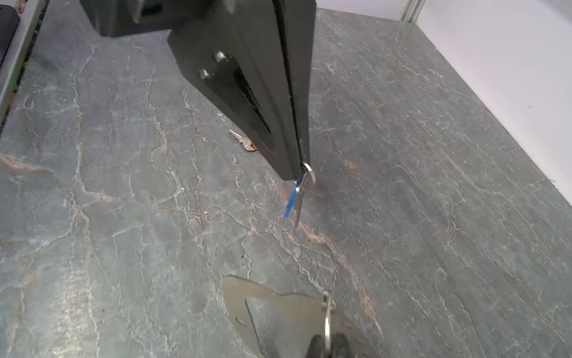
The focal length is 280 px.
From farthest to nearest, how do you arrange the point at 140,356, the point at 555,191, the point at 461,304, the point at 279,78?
1. the point at 555,191
2. the point at 461,304
3. the point at 140,356
4. the point at 279,78

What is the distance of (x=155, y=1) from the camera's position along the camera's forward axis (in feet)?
0.32

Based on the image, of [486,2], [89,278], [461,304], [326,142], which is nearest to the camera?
[89,278]

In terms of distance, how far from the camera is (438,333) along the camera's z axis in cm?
23.9

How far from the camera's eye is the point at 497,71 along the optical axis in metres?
0.51

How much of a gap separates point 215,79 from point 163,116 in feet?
0.72

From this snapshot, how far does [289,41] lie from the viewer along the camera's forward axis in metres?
0.12

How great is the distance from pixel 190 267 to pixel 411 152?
1.042 ft

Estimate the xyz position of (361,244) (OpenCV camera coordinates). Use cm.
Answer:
(8.2, 6.5, 28.4)

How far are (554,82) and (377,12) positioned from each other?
0.43 metres

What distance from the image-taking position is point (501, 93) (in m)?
0.51

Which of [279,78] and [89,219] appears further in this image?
[89,219]

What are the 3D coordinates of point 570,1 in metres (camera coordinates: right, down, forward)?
(0.466, -0.273, 0.400)

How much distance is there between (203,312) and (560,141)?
0.59 meters

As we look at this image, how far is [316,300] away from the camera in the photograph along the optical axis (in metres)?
0.24

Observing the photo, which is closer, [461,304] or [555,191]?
[461,304]

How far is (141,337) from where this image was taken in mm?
213

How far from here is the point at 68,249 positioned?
244 millimetres

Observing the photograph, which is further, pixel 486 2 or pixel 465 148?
pixel 486 2

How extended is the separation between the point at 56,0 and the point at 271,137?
18.46 inches

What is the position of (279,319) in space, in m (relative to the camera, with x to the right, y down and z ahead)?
(-0.004, 0.110, 0.231)

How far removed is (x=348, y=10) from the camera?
685 mm

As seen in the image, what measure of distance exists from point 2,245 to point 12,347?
0.247ft
